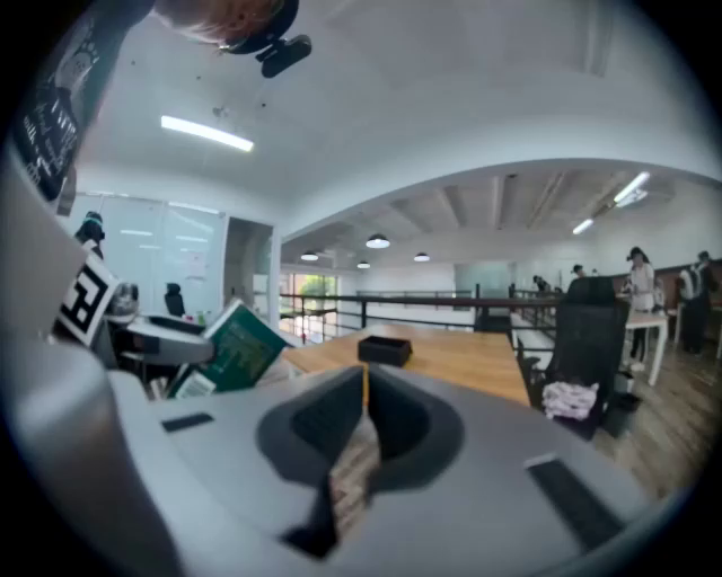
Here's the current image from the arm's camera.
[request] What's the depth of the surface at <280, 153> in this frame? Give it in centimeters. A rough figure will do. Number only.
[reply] 259
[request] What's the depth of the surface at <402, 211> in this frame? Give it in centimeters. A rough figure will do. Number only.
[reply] 510
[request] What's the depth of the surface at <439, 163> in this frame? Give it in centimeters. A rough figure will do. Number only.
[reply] 139
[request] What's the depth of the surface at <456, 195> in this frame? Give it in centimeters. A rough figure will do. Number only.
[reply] 417
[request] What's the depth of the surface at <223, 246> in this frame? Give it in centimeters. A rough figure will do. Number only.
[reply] 235
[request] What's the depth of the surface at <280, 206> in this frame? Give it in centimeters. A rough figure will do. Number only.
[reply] 317
